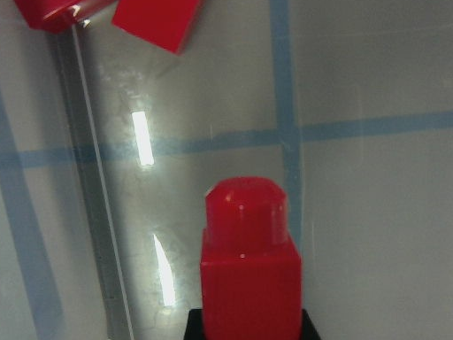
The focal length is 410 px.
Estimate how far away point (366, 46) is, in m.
0.220
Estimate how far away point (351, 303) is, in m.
0.261
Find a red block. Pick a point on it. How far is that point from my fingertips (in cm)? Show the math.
Where the fingertips would meet: pixel (247, 333), depth ~ 16.0 cm
Red block: pixel (251, 262), depth ~ 12.8 cm
Ahead = object depth - fingertip depth = 12.8 - 16.0 = -3.2 cm
Right of the fingertips ~ -0.1 cm
Down from the fingertips ~ -3.4 cm
Straight-line distance = sqrt(ahead**2 + right**2 + down**2) = sqrt((-3.2)**2 + (-0.1)**2 + (-3.4)**2) = 4.7 cm
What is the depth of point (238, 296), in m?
0.129
